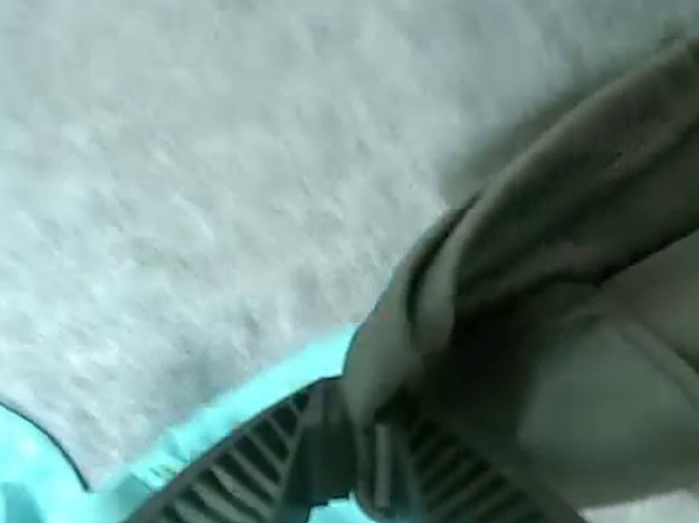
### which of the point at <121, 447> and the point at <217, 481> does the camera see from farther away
point at <121, 447>

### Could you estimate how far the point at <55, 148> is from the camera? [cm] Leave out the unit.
29.8

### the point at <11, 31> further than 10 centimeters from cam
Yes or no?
Yes

